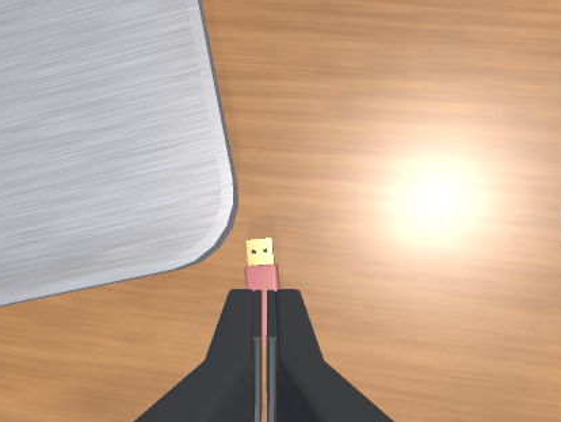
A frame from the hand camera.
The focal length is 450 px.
The point at x=64, y=31 sits 23 centimetres from the camera.
Seen from the camera, the plug at x=262, y=272 lies at a depth of 20 centimetres.
In camera coordinates, the tray at x=23, y=129 has a depth of 22 centimetres.
From the lens, the point at x=560, y=59 is about 21 centimetres away.
